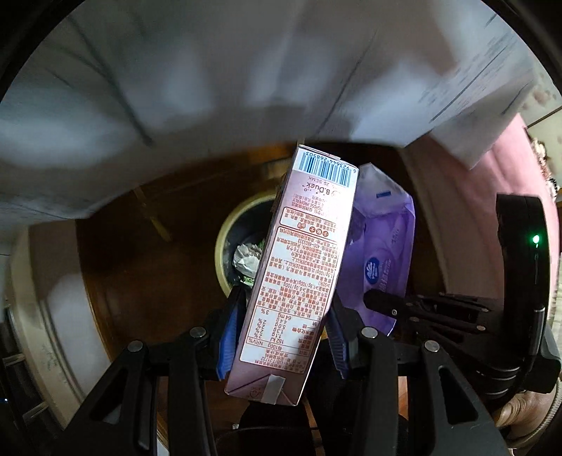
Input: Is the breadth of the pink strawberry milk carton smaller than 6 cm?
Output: Yes.
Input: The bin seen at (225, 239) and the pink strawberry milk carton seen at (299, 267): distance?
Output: 26.5 cm.
